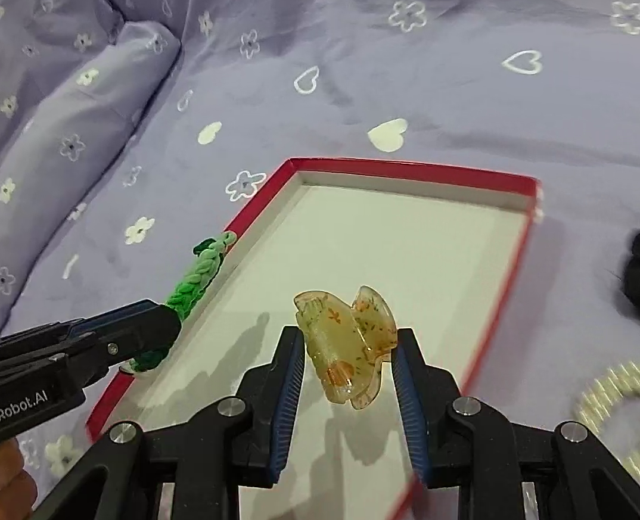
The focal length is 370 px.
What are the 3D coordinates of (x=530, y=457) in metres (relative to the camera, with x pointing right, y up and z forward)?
(0.046, -0.046, 0.064)

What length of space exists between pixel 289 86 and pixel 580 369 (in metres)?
0.404

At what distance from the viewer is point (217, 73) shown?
49.5cm

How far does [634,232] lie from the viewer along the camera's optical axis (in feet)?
0.507

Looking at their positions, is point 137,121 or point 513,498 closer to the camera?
point 513,498

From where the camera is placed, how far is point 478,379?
6.30 inches

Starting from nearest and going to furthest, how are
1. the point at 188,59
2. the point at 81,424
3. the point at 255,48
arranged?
the point at 81,424 < the point at 255,48 < the point at 188,59

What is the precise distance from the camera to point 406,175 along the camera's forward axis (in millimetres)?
249

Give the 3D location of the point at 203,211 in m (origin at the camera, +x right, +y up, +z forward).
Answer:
(-0.116, 0.048, 0.351)

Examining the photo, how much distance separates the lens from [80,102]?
1.597 feet

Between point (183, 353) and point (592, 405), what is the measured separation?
262 millimetres

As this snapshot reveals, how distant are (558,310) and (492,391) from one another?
56 mm

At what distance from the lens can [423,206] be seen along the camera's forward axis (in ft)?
0.808

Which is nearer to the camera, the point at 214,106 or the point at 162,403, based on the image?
the point at 162,403

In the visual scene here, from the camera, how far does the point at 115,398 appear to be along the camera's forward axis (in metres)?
0.233

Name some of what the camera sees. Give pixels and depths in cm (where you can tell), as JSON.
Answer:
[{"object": "folded quilt", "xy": [39, 91]}, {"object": "green band", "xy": [197, 279]}, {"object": "tray", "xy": [397, 240], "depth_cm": 24.0}]

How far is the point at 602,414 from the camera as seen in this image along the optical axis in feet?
0.378

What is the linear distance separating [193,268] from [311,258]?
0.335 ft
